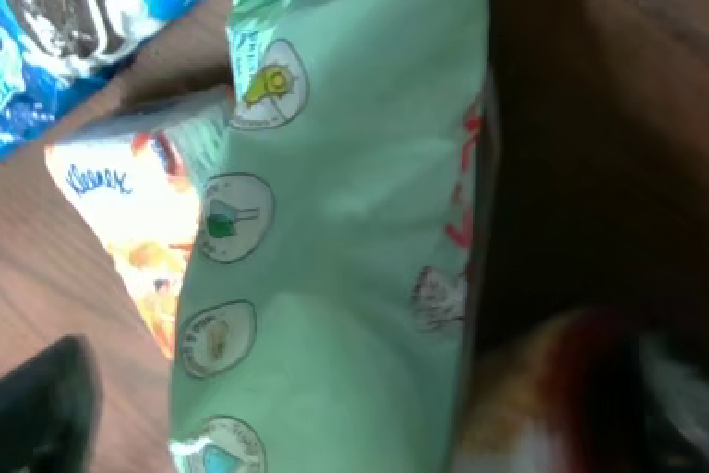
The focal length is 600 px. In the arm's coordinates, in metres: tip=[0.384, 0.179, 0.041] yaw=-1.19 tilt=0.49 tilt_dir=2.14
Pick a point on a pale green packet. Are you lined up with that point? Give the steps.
Pale green packet: pixel (325, 283)
Going straight down, the gripper lands at: (336, 374)
Offset right in the picture: about 0.000 m
Offset up in the picture: about 0.021 m
Picture right, in the arm's axes = (cos(yaw), sin(yaw)) = (cos(-1.19), sin(-1.19)) = (0.372, -0.928)
Picture up, in the arm's axes = (-sin(yaw), cos(yaw)) = (0.928, 0.372)
Move = offset right * picture right + offset up * picture up = 0.000 * (0.372, -0.928) + 0.021 * (0.928, 0.372) = (0.019, 0.008) m
Target = tip + move = (0.384, 0.179) + (0.019, 0.008) = (0.403, 0.187) m
Length of the move = sqrt(0.019^2 + 0.008^2) = 0.021 m
Lined up (within 0.02 m)? 0.021 >= 0.02, so no
